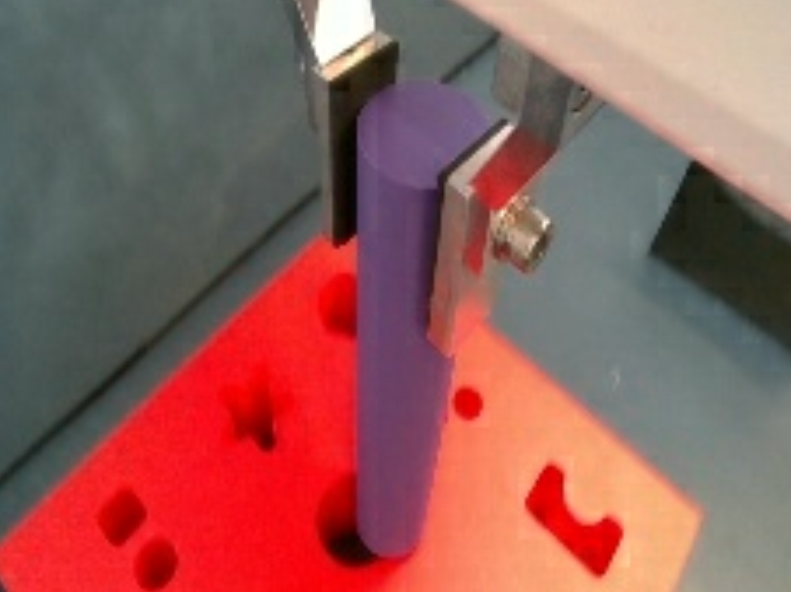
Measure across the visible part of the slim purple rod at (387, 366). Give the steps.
True span ≈ 14.9 cm
Edge pixels: (362, 538), (429, 81)
Span in the image = √((429 − 362)² + (538 − 81)²) = 462 px
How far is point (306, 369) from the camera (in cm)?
28.5
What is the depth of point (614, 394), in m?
0.350
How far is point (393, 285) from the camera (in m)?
0.141
